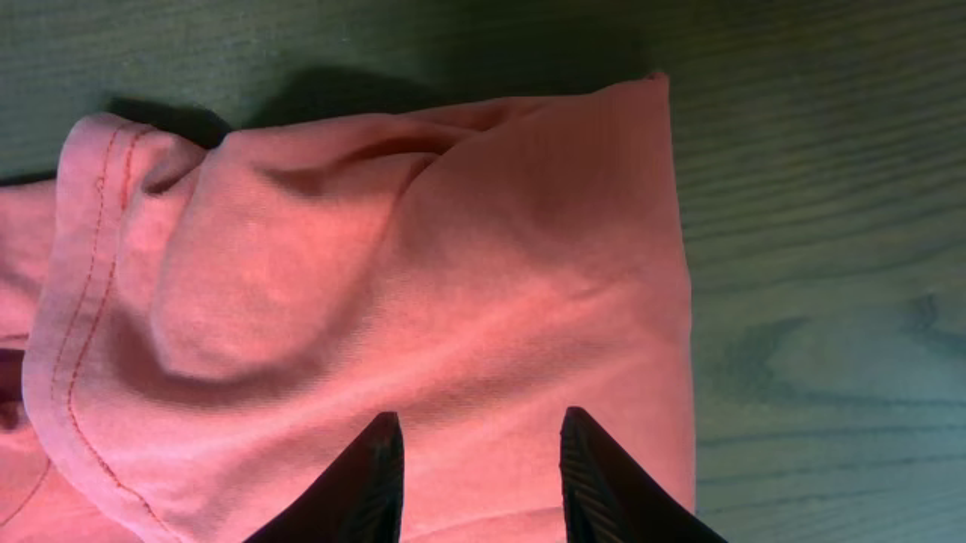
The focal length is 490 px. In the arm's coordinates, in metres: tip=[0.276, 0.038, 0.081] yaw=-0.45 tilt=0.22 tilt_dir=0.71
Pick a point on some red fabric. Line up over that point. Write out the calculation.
Red fabric: pixel (414, 264)
Going straight down, the gripper lands at: (461, 335)
Error right in the image ≈ -0.014 m
Error up in the image ≈ 0.023 m
Image right, in the arm's axes = (cos(yaw), sin(yaw)) = (cos(-0.45), sin(-0.45)) = (0.900, -0.435)
Image up, in the arm's axes = (-sin(yaw), cos(yaw)) = (0.435, 0.900)
Move = error right × image right + error up × image up = -0.014 × (0.900, -0.435) + 0.023 × (0.435, 0.900) = (-0.003, 0.027) m
Goal = tip + move = (0.276, 0.038) + (-0.003, 0.027) = (0.273, 0.065) m
Distance to move = √((-0.003)² + 0.027²) = 0.027 m
Lined up before the move (within 0.02 m)? 0.027 ≥ 0.02, so no
